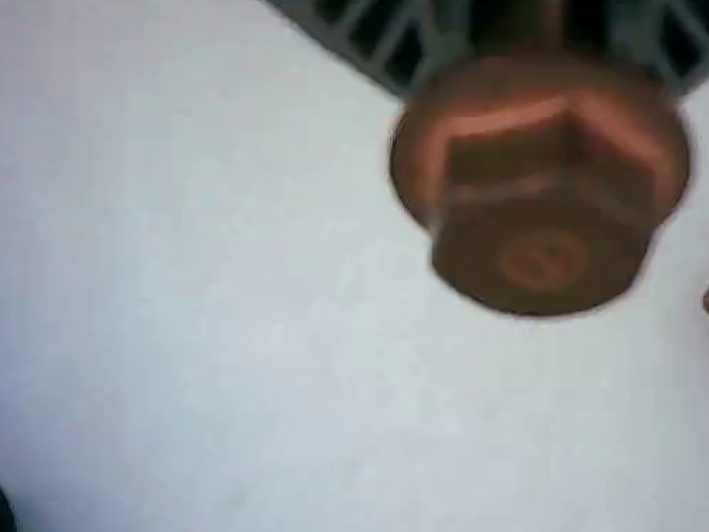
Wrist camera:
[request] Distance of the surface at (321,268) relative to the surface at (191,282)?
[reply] 5.2 cm.
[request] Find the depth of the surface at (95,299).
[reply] 26.1 cm.
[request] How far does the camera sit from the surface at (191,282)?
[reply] 25.8 cm.
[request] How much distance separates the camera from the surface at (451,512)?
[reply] 27.4 cm.
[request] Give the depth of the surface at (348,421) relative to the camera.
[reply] 26.7 cm.
